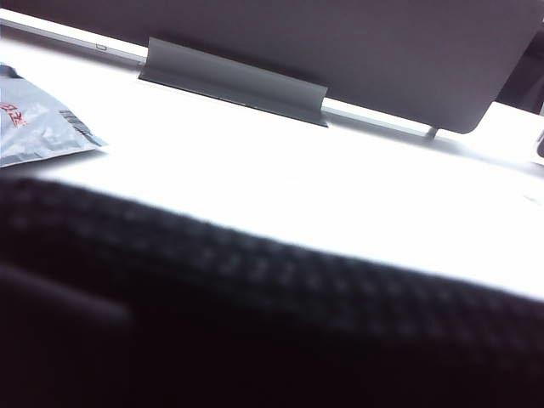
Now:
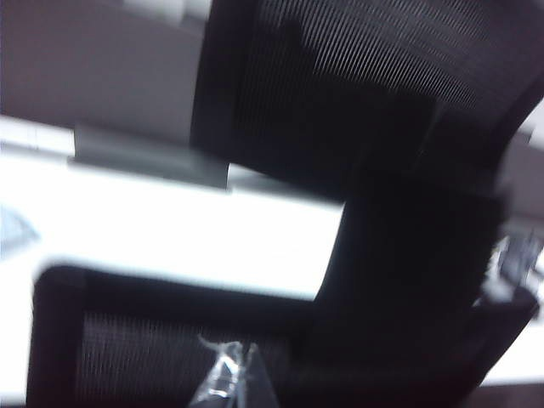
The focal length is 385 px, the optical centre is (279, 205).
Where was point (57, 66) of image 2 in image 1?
out of view
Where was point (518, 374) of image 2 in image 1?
out of view
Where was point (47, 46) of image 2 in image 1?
out of view
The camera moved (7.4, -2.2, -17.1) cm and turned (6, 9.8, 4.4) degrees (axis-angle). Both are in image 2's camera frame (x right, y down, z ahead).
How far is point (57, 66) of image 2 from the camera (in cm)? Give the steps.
Same point in image 1: out of view, so can't triangulate
Depth: about 88.7 cm
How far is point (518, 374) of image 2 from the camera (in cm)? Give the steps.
Same point in image 1: out of view, so can't triangulate
Depth: about 64.3 cm
